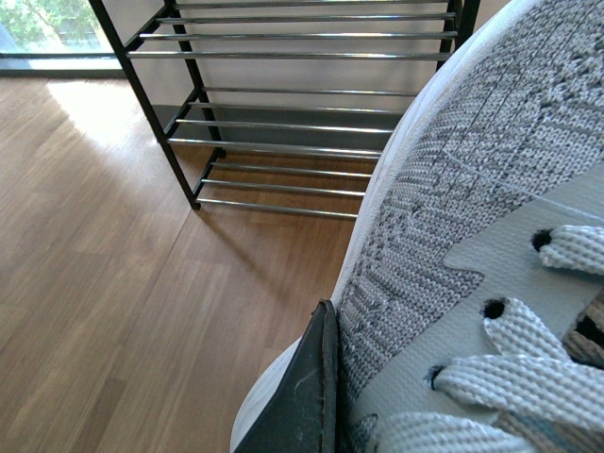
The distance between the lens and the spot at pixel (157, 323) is 65.7 centimetres.
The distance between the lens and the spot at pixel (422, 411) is 6.1 centimetres.
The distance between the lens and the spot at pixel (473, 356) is 6.3 centimetres.
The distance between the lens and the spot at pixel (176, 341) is 63.2 centimetres.
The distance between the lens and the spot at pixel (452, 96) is 9.4 centimetres.
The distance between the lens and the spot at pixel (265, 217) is 80.0 centimetres.
